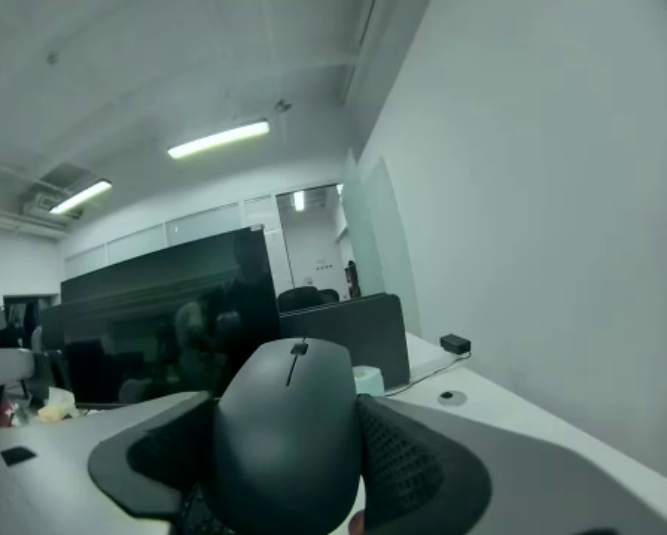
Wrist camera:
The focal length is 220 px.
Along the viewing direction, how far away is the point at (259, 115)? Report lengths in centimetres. 331.3cm
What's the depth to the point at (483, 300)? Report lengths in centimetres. 150.6cm
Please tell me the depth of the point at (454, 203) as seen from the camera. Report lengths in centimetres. 162.9cm
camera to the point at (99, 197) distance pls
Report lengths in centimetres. 269.8cm
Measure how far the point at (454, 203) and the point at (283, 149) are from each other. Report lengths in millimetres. 2857mm
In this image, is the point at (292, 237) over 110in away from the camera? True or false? true
